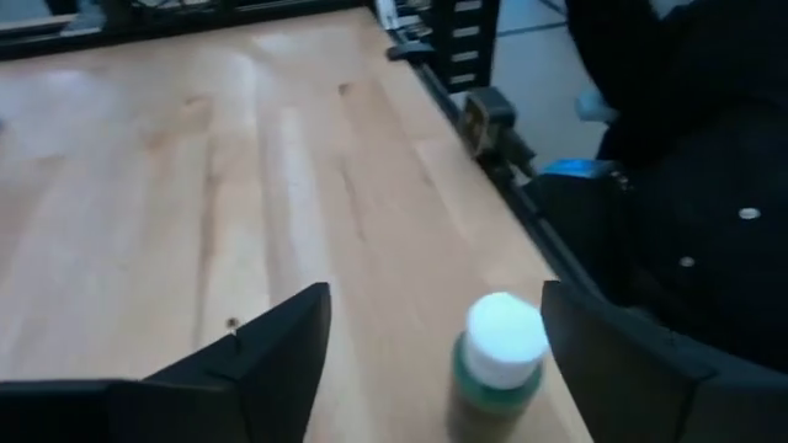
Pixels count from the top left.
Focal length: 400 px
Before I do anything, I need to know how wide the white cap located at (x=505, y=350) is.
=> around 1 inch
Tell me the distance between the camera and the white cap located at (x=505, y=350).
=> around 5 inches
